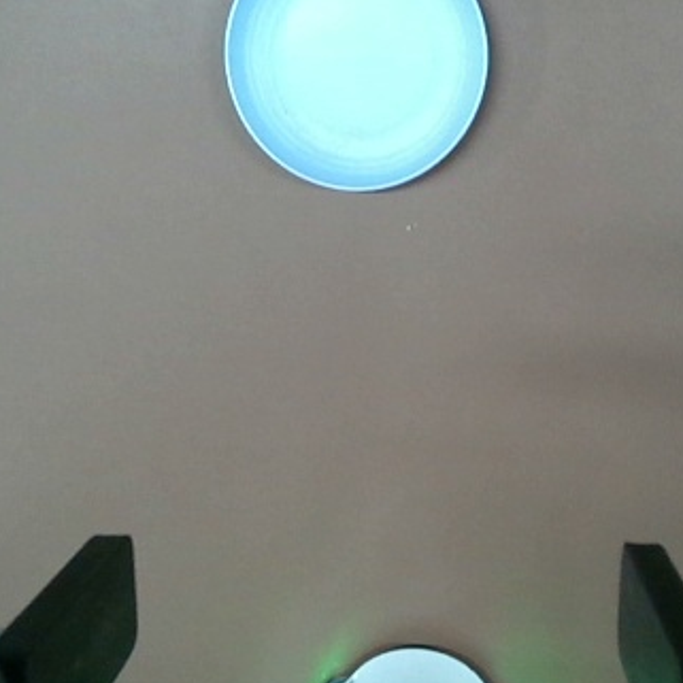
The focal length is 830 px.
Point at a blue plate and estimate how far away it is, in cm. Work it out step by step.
Pixel: (354, 35)
Edges: (226, 54), (486, 54)
Apparent size = 486 − 226 = 260 px
Actual size ≈ 19.8 cm
Depth = focal length × actual size / apparent size = 830 × 19.8 / 260 = 63.2 cm
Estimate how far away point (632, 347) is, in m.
0.680
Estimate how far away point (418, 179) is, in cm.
66.2
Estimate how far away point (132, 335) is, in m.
0.707
